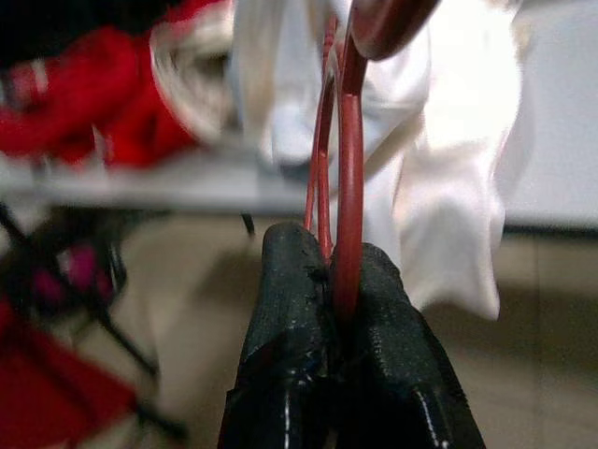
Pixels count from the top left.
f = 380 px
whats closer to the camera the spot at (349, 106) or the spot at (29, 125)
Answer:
spot at (349, 106)
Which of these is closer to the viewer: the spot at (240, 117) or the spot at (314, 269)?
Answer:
spot at (314, 269)
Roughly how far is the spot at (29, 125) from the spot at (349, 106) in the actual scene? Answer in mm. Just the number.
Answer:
436
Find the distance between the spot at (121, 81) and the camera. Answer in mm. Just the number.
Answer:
393
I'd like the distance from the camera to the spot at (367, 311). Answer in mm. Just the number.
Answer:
63
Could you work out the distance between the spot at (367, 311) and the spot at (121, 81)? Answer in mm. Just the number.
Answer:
419
